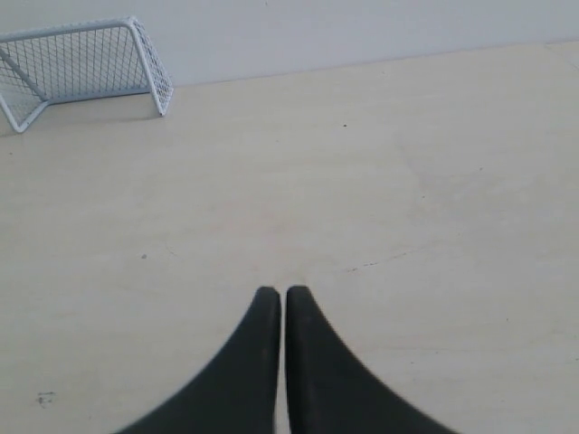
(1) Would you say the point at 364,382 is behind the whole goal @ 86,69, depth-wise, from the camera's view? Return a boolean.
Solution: False
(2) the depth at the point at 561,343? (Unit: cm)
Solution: Looks like 28.0 centimeters.
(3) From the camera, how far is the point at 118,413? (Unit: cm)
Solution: 27.9 centimeters.
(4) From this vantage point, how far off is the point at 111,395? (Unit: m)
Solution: Depth: 0.290 meters.
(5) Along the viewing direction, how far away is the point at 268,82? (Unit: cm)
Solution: Maybe 64.3 centimeters.
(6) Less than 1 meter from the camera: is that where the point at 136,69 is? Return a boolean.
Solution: True
